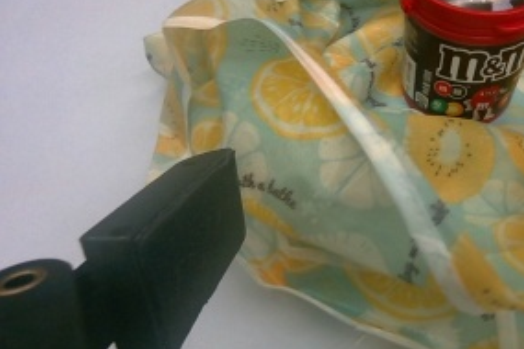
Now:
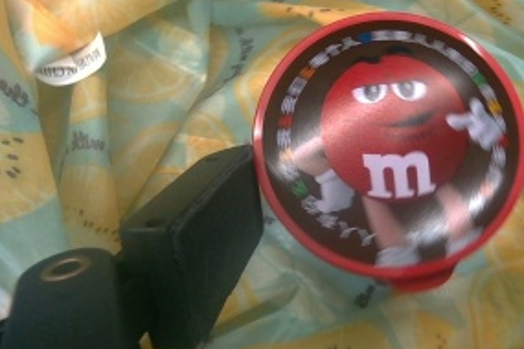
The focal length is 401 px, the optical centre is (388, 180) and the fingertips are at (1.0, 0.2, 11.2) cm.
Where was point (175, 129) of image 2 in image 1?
[325, 45]
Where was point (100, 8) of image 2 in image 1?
out of view
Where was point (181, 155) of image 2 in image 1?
[327, 61]
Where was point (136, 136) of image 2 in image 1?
[308, 40]
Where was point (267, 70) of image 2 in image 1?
[373, 25]
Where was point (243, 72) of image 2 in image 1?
[358, 28]
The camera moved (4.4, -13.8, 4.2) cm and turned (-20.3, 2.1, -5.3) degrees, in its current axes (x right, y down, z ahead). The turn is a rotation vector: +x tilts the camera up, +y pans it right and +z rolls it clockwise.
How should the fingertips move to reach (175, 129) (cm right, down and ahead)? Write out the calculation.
In image 1: (325, 45)
Lens distortion: small
Corrected for the turn = (325, 45) rotated by (20.3, -2.1, 5.3) degrees = (317, -153)
Shift in y = -153 - 129 = -282 px
Pixels from centre = -153 - 180 = -333 px
Depth = (focal length × move down - pixels from centre × move ahead) / shift = (401 × (-13.8) - (-333) × 4.2) / (-282) = (-5533.8 - (-1398.6)) / (-282) = -4135.2 / (-282) = 14.7 cm
Right of the camera = (x - centre x) × depth / focal length = (175 - 388) × 14.7 / 401 = -7.8 cm
Down from the camera = (y - centre y) × depth / focal length = (129 - 180) × 14.7 / 401 = -1.9 cm
From the fingertips = (right, down, depth) - fingertips = (-7.8, -1.9, 14.7) - (1.0, 0.2, 11.2) = (-8.8, -2.1, 3.5) cm
Between the fingers? no
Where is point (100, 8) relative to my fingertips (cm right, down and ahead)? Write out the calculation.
In image 1: out of view, so can't triangulate
Estimated depth ≈ 12.0 cm
Right of the camera = (x - centre x) × depth / focal length = (100 - 388) × 12.0 / 401 = -8.6 cm
Down from the camera = (y - centre y) × depth / focal length = (8 - 180) × 12.0 / 401 = -5.1 cm
From the fingertips = (right, down, depth) - fingertips = (-8.6, -5.1, 12.0) - (1.0, 0.2, 11.2) = (-9.6, -5.3, 0.8) cm
Between the fingers? no
